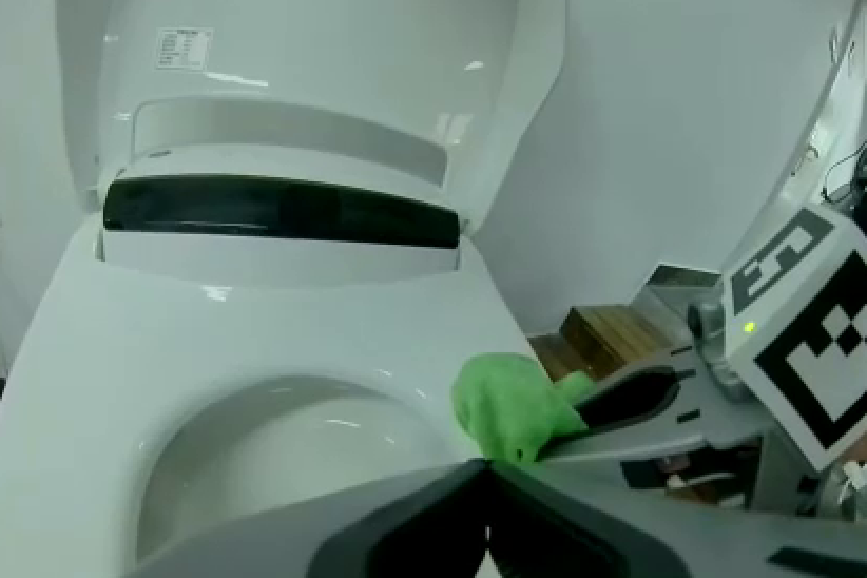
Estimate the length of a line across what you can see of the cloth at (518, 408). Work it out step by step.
True span ≈ 7.4 cm
Edges: (452, 400), (580, 417)
Span in pixels = √((580 - 452)² + (417 - 400)²) = 129 px
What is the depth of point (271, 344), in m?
0.20
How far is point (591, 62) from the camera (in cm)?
46.3
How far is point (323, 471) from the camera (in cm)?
32.6
